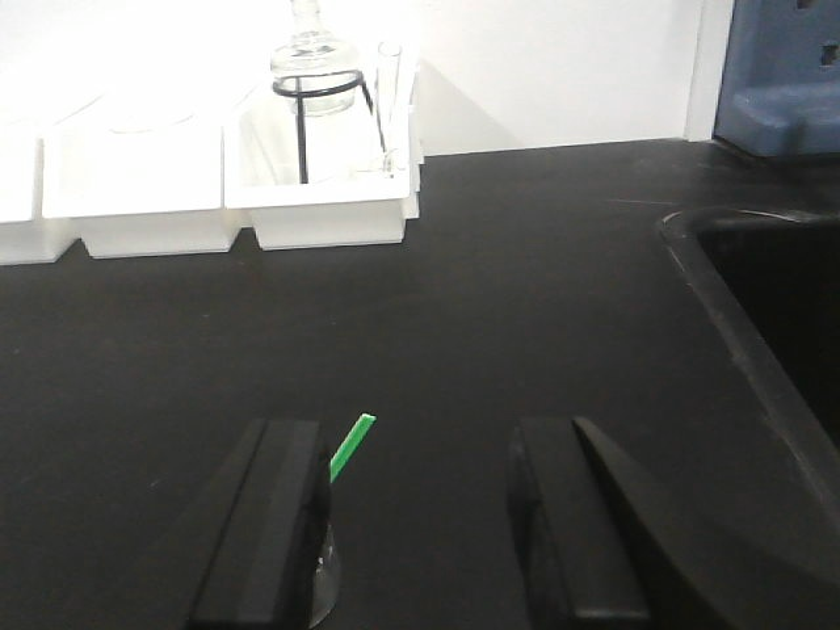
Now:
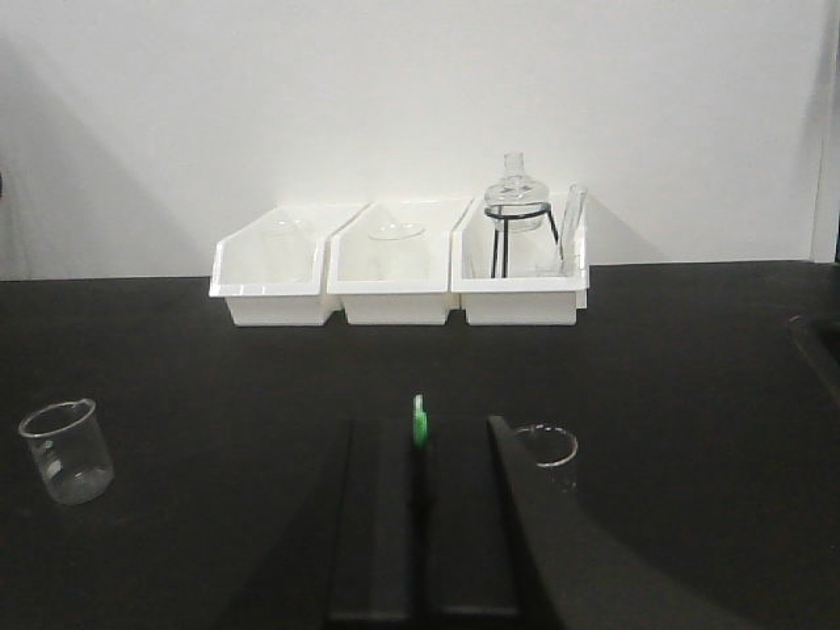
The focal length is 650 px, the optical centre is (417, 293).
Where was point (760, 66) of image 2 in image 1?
out of view
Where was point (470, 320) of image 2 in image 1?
[263, 244]
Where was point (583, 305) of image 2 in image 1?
[414, 213]
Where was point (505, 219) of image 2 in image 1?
[300, 98]
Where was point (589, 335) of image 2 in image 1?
[422, 255]
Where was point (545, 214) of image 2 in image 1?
[358, 87]
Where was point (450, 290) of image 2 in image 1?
[225, 206]
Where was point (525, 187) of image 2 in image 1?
[325, 47]
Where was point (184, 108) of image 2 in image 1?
out of view
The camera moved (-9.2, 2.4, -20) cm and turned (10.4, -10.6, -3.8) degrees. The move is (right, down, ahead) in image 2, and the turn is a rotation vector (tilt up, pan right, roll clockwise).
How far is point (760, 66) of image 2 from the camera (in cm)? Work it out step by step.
Match in image 1: out of view, so can't triangulate
Depth by eye ≈ 80.9 cm
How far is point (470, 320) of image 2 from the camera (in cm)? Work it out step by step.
Match in image 1: (263, 244)
Lens distortion: small
Without the rotation = (263, 244) rotated by (-10.4, 10.6, 3.8) degrees = (386, 356)
Shift in x = 386 - 470 = -84 px
Pixels from centre = 386 - 417 = -31 px
Depth = (focal length * move right - pixels from centre * move ahead) / shift = (650 * (-9.2) - (-31) * (-20)) / (-84) = (-5980 - 620) / (-84) = -6600 / (-84) = 78.6 cm
